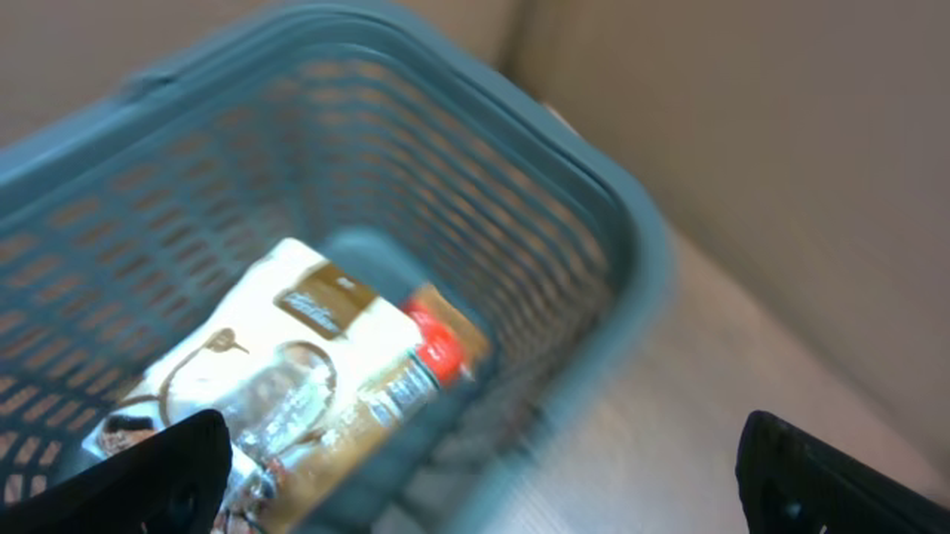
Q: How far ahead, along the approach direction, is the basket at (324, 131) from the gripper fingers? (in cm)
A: 33.2 cm
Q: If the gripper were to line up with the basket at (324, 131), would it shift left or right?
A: Left
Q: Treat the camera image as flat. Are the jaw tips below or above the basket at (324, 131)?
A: Below
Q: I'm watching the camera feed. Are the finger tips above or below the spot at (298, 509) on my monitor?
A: Above
